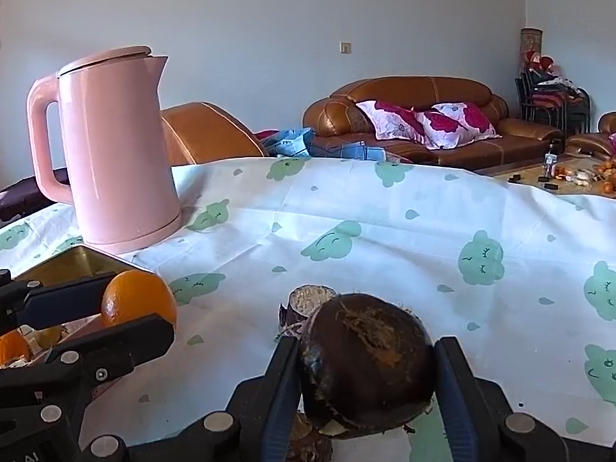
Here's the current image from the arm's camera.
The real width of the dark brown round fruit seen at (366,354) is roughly 38 mm.
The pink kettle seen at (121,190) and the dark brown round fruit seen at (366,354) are 393 mm apart.
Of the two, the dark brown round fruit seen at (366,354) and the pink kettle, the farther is the pink kettle.
